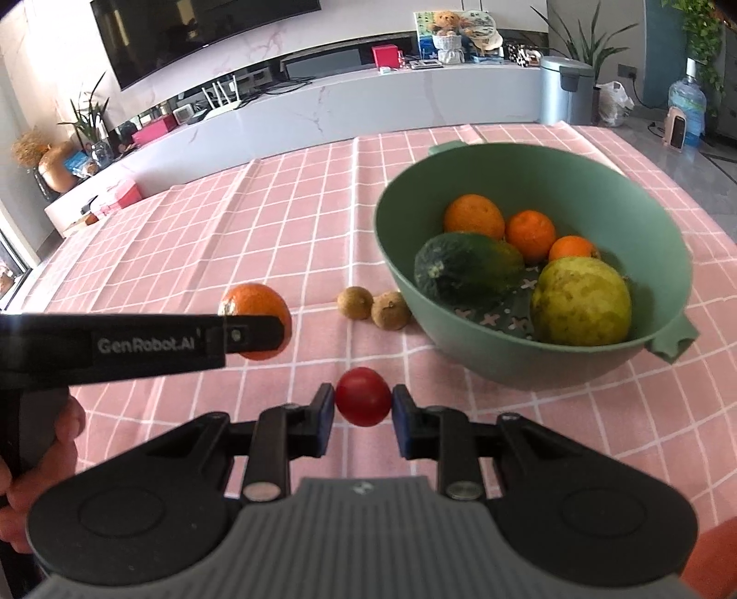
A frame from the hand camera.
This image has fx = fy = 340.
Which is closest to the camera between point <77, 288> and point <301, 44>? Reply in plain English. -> That's point <77, 288>.
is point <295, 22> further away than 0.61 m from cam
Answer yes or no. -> yes
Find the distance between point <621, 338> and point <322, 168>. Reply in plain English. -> approx 0.40 m
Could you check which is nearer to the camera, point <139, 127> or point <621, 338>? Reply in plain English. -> Point <621, 338>, by the look of it.
